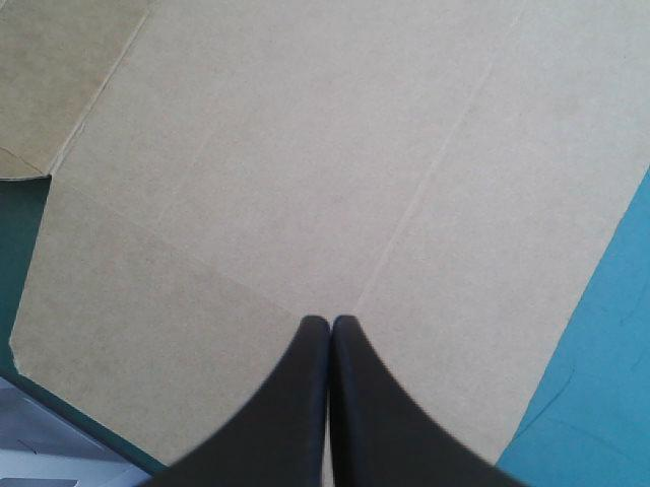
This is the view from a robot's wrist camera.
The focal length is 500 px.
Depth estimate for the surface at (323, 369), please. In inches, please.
approx. 3.6 inches
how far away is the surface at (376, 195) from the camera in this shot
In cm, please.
approx. 27.7 centimetres
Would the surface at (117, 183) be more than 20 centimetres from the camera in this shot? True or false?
true
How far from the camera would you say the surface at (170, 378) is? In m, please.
approx. 0.270 metres
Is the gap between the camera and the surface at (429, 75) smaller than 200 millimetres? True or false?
false
